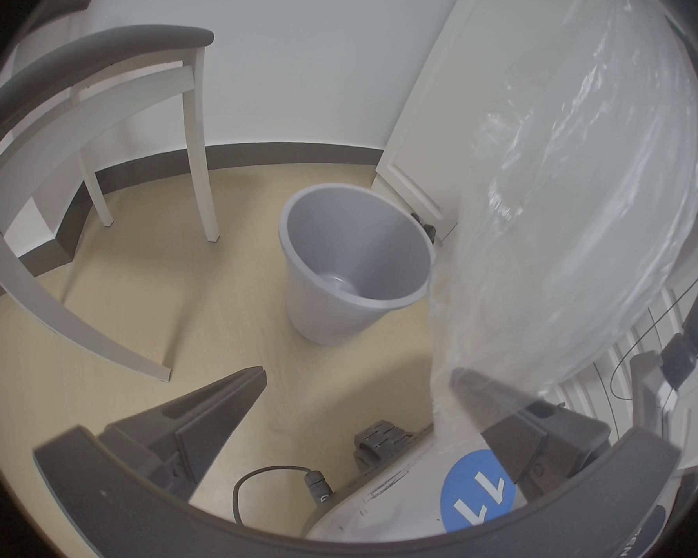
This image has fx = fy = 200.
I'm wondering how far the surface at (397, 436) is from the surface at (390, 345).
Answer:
0.219 m
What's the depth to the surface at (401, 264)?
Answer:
0.361 m
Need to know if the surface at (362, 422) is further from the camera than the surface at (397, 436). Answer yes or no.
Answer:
yes
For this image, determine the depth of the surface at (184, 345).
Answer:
0.316 m
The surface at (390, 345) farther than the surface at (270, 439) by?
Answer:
0.171 m
